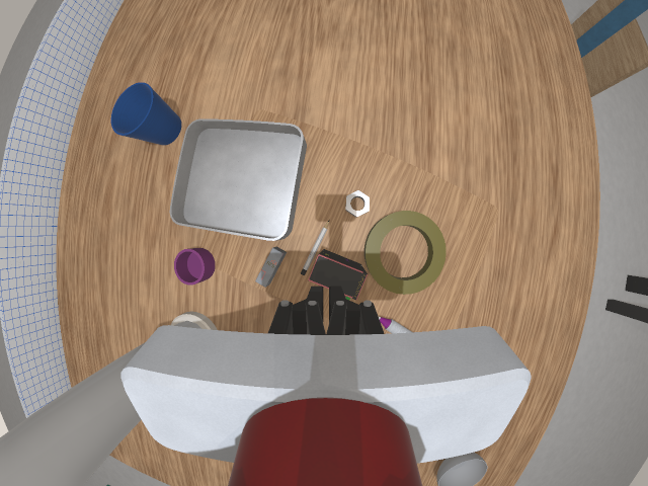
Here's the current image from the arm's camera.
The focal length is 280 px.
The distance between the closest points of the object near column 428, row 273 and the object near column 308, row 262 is 5.7 cm.
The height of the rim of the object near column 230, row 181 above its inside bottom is 3.6 cm.
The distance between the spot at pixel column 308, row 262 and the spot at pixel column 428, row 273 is 17.1 cm.
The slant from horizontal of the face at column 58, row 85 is 90°.
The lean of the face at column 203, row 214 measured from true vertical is 90°.
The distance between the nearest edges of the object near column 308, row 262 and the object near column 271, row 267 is 3.1 cm.
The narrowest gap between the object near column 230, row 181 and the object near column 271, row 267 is 1.0 cm.
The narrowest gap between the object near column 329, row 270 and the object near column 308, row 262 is 0.8 cm.
